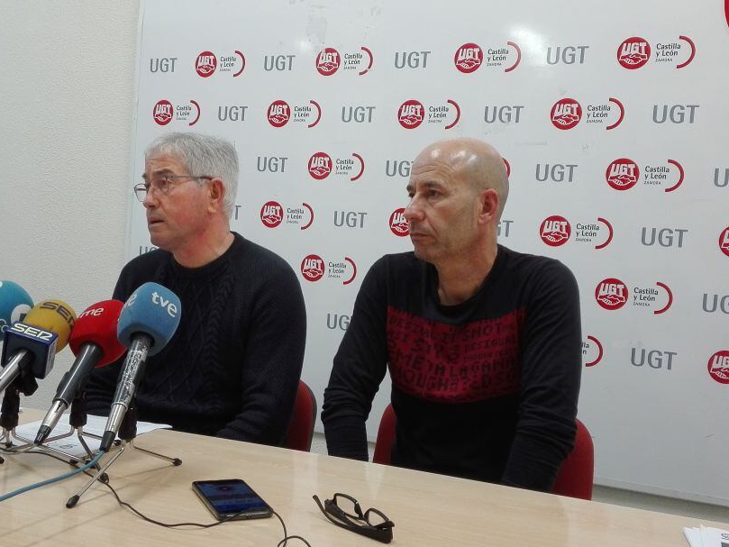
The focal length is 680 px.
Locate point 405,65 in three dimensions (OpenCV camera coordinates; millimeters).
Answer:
(152, -782, 2539)

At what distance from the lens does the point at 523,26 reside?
2386 millimetres

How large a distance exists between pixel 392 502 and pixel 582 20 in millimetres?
1843

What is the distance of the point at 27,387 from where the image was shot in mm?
1089

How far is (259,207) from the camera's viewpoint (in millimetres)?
2766

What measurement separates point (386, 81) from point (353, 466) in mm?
1647

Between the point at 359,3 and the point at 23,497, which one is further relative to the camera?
the point at 359,3

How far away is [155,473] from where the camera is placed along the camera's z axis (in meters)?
1.23

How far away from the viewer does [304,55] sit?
2688 millimetres

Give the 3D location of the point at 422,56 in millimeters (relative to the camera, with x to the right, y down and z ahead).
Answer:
(215, -809, 2517)

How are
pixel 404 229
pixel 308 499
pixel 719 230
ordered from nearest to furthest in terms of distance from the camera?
1. pixel 308 499
2. pixel 719 230
3. pixel 404 229

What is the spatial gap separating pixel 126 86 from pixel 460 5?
1535mm

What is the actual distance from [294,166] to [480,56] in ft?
2.72

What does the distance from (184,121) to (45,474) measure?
1995 millimetres

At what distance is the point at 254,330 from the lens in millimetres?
1882

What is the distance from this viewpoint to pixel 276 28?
108 inches

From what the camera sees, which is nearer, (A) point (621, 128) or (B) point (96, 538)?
(B) point (96, 538)

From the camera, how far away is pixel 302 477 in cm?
126

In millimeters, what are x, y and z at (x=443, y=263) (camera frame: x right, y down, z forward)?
(210, -26, 1791)

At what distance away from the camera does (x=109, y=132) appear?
3.06m

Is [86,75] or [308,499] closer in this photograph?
[308,499]

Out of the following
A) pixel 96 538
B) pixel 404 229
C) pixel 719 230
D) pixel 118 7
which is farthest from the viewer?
pixel 118 7

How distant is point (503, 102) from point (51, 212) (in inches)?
84.2
